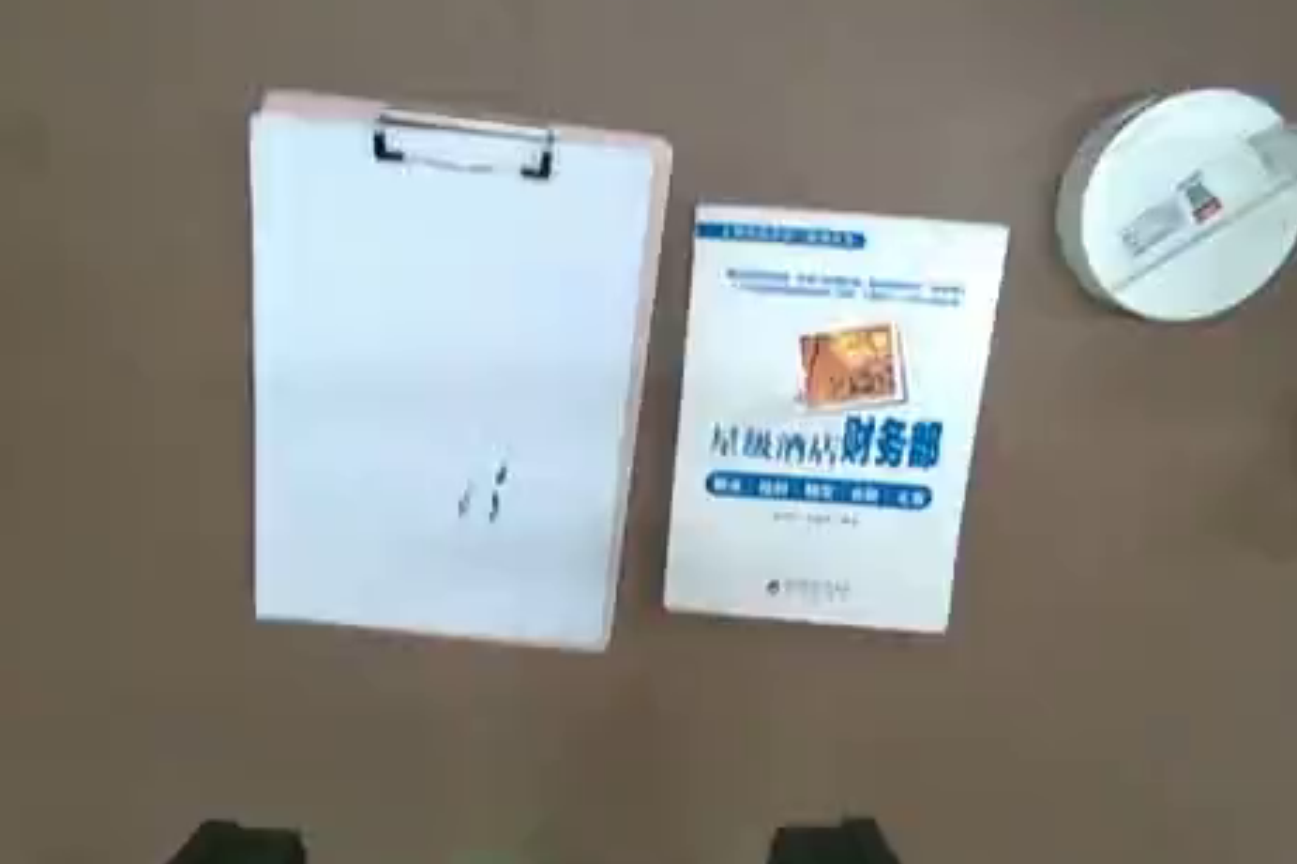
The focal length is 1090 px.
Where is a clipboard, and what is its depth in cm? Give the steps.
Position in the image: (451, 263)
Opposite edges: (400, 628), (464, 119)
Apparent size = √((464 − 400)² + (628 − 119)²) = 513 px
Real size ≈ 30.5 cm
Distance = focal length × real size / apparent size = 1090 × 30.5 / 513 = 64.8 cm
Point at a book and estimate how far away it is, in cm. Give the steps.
Position in the image: (839, 327)
Opposite edges: (818, 620), (852, 213)
Apparent size = √((852 − 818)² + (620 − 213)²) = 408 px
Real size ≈ 24.1 cm
Distance = focal length × real size / apparent size = 1090 × 24.1 / 408 = 64.4 cm
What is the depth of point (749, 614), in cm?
66.8
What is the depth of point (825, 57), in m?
0.57
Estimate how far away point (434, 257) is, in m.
0.60
